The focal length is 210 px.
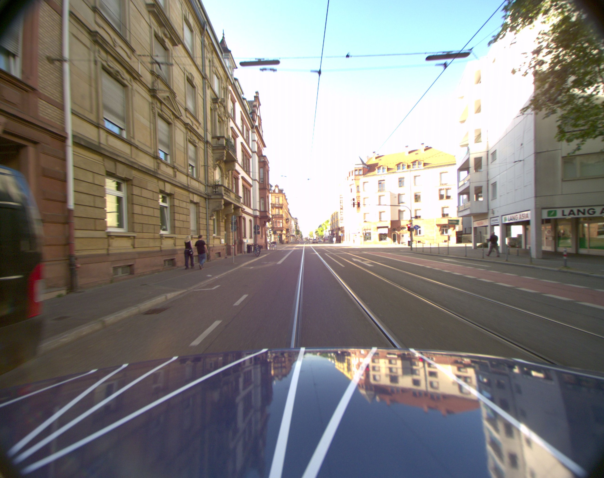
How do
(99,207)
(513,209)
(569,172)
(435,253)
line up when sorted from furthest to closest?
(435,253), (513,209), (569,172), (99,207)

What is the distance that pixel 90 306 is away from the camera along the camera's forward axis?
5375 mm

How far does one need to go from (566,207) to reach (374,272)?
13.3 metres

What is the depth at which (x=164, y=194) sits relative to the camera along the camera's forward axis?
34.3 ft

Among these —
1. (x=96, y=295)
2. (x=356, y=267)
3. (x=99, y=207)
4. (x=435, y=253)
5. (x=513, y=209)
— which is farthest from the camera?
(x=435, y=253)

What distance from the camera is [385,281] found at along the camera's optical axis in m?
8.08

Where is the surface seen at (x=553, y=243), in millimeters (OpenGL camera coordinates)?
(21437, -169, -18151)

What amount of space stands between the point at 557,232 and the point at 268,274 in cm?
2447

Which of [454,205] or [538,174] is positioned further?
[454,205]

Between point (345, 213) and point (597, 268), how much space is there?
4824cm

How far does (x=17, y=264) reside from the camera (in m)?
2.16

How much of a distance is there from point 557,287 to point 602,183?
1158 cm

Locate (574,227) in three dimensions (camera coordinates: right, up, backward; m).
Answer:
(20.50, 1.03, -16.05)

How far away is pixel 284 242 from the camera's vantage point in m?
68.7

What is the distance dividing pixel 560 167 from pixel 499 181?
5243 millimetres

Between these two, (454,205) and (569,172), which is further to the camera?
(454,205)

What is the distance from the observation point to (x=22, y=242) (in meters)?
2.22

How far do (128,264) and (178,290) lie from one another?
2.66 m

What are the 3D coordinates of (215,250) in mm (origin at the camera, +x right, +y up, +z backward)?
(-6464, -634, -15637)

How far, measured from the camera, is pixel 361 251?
26.2 meters

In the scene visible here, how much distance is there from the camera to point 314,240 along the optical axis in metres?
79.3

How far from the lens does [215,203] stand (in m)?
14.9

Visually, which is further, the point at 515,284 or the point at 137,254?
the point at 137,254
